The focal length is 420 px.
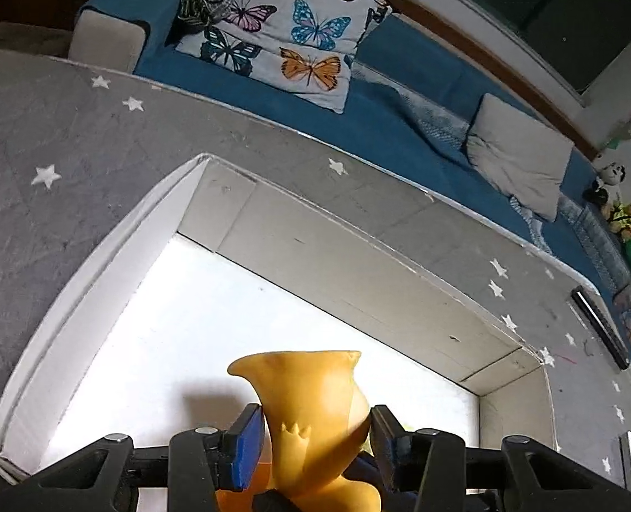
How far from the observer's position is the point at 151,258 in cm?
22.5

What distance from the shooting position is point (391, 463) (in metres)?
0.099

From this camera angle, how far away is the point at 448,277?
0.401 metres

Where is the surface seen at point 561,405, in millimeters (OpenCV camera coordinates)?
(269, 153, 368)

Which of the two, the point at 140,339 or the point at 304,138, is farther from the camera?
the point at 304,138

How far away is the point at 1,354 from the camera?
0.534ft

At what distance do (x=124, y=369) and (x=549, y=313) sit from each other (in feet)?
1.650

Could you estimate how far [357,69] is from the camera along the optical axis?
1.601 m

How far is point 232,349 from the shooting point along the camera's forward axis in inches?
9.04

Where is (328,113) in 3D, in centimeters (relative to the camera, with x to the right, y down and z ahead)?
(4.3, -48.0, 133.4)

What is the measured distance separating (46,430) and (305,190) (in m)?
0.293

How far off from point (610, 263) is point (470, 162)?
94.4cm

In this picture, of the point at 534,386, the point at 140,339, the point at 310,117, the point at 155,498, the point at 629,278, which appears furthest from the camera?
the point at 629,278

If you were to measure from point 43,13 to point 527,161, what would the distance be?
248.8cm

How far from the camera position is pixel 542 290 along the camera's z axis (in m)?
0.514

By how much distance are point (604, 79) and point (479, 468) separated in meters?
3.295

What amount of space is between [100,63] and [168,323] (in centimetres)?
96.6

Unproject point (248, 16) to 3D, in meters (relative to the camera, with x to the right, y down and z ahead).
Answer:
(-0.219, -0.809, 1.204)

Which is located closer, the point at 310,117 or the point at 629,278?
the point at 310,117

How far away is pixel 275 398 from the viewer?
0.139 m

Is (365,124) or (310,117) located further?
(365,124)

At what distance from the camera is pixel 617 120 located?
210.9 centimetres

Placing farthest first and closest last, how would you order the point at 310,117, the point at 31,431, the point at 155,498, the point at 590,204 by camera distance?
the point at 590,204
the point at 310,117
the point at 155,498
the point at 31,431
